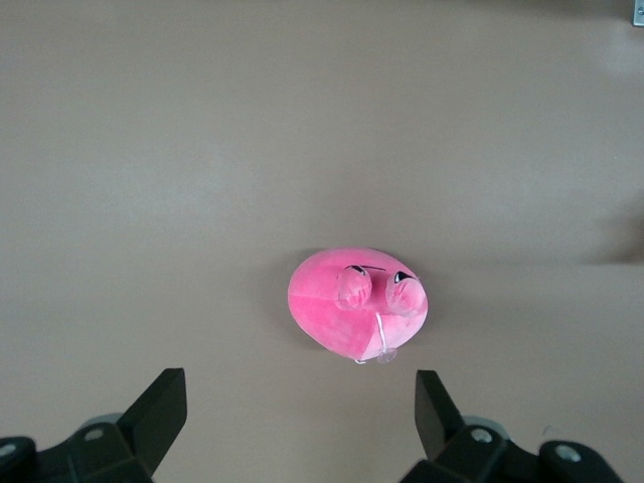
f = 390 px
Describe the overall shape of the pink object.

It is a rounded, slightly oval blob.

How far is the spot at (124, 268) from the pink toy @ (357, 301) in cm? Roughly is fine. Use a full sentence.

The 3D distance between the spot at (124, 268) and the pink toy @ (357, 301) comes to 39 cm.

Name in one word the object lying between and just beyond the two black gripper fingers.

Plush

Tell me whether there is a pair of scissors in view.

No, there isn't.

